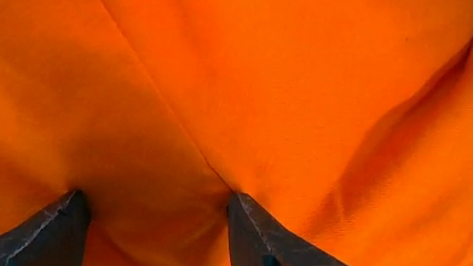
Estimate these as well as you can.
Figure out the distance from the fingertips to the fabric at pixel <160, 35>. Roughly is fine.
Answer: 0.05 metres.
